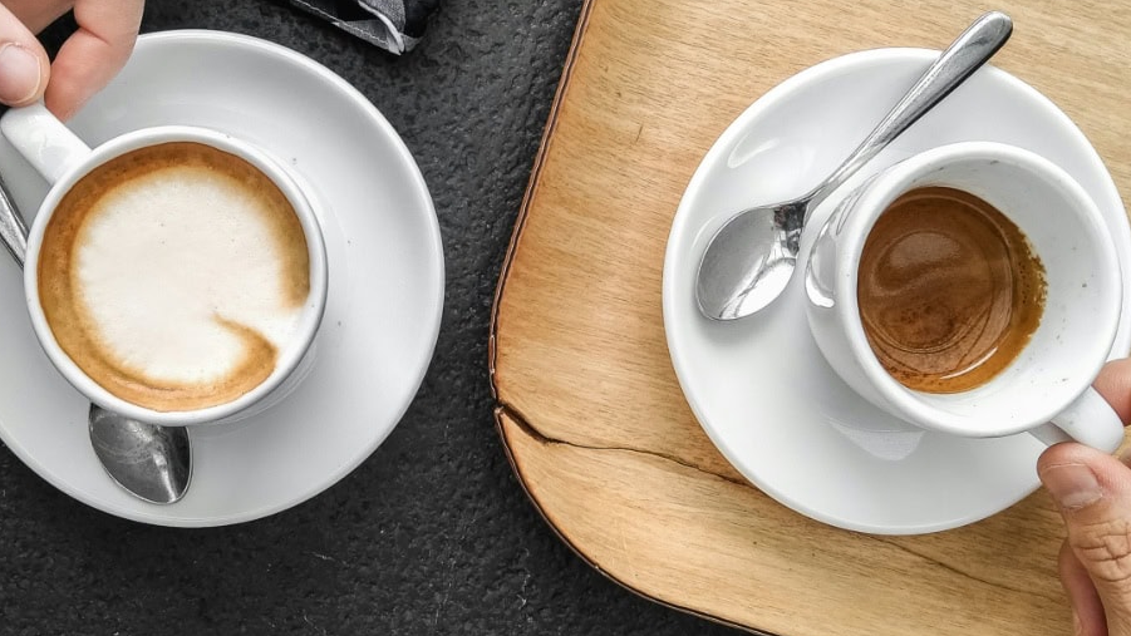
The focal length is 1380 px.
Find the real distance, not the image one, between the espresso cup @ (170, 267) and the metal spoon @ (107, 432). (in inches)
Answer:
2.0 inches
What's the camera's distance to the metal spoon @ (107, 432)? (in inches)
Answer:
14.6 inches
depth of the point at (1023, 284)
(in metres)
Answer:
0.347 metres
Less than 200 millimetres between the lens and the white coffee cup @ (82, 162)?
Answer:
no
